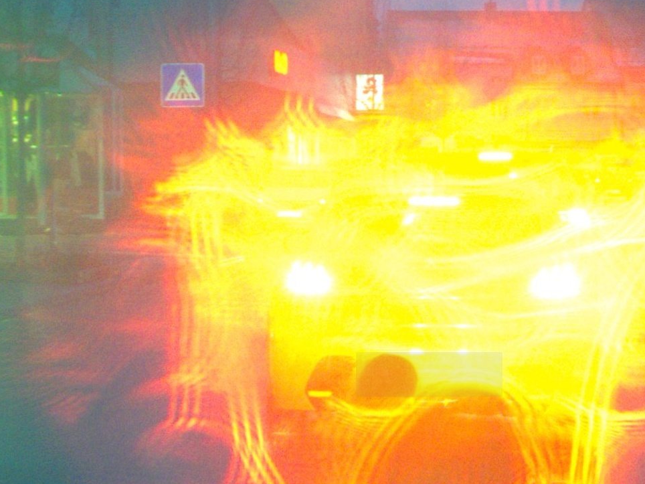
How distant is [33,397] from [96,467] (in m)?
3.83

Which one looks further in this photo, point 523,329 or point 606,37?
point 606,37

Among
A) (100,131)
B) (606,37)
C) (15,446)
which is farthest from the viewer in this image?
(100,131)

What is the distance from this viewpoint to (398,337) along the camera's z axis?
36.5ft

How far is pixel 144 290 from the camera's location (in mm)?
39507

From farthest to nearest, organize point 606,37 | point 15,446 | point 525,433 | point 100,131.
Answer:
1. point 100,131
2. point 606,37
3. point 15,446
4. point 525,433

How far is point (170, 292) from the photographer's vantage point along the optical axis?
39788 mm

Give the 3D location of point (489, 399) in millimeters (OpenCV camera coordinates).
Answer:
(805, 756, 11055)

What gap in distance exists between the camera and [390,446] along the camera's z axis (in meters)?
11.1

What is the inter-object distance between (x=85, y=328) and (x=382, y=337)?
28723 millimetres

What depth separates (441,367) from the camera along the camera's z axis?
11.1 metres

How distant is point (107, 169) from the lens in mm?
47628

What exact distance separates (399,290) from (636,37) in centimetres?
2185

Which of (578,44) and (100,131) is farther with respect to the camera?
(100,131)

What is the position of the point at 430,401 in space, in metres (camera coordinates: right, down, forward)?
(0.52, 0.77, 11.09)

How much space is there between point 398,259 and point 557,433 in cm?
113

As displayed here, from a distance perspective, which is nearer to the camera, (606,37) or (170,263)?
(606,37)

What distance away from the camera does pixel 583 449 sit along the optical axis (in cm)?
1112

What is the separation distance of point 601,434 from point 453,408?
0.75 metres

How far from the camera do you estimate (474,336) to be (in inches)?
438

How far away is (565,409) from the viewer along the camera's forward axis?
36.6 ft

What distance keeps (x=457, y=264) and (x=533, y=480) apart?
109 cm

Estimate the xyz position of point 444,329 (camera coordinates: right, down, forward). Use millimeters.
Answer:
(594, 419, 11131)
